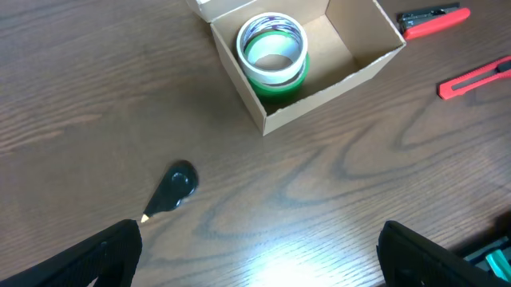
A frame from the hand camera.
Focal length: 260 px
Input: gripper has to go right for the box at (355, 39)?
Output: yes
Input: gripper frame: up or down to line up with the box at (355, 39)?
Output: up
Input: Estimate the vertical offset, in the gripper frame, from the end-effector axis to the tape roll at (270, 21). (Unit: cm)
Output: 6.8 centimeters up
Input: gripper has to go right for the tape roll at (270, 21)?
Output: yes
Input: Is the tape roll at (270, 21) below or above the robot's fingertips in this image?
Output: above
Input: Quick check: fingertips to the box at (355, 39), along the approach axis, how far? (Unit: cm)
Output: around 33.6 centimeters
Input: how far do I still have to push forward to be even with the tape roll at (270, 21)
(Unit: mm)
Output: around 300 millimeters
